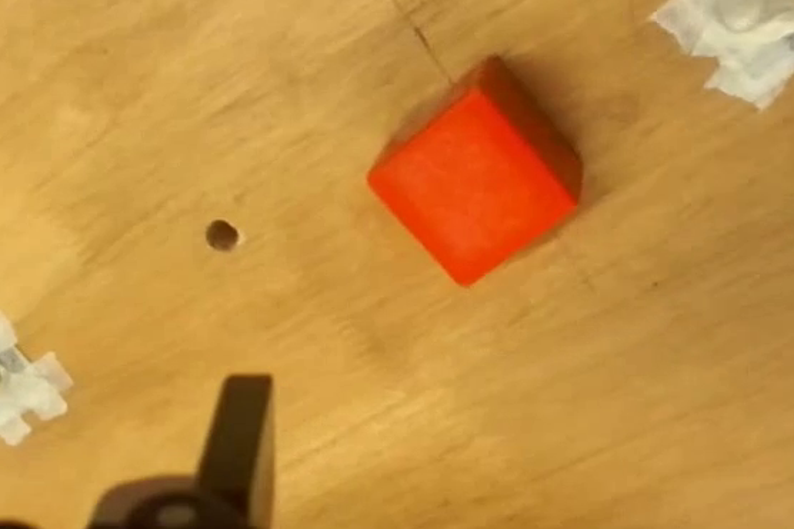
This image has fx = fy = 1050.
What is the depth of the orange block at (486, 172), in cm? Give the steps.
Real size ≈ 4.2 cm
Endpoints: (414, 237), (546, 119)
Size in the image = sqrt((546 - 414)^2 + (237 - 119)^2) = 177 px
Depth = focal length * real size / size in the image = 1050 * 4.2 / 177 = 24.9 cm
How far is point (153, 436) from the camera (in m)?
0.34
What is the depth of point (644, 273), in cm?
27.6
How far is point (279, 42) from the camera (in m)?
0.27
